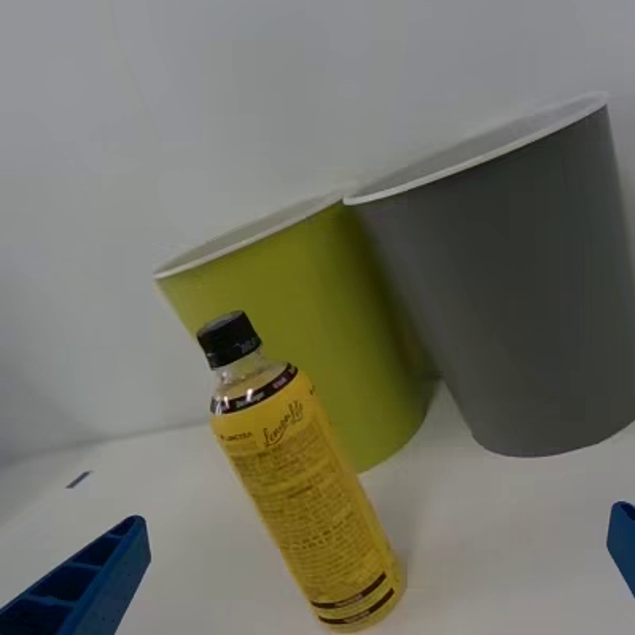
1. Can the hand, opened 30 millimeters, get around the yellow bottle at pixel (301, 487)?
No.
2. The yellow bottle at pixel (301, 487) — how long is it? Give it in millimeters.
Approx. 209 millimeters.
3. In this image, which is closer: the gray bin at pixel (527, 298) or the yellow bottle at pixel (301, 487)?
The yellow bottle.
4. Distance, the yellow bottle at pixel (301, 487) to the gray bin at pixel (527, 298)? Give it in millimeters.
Approx. 194 millimeters.
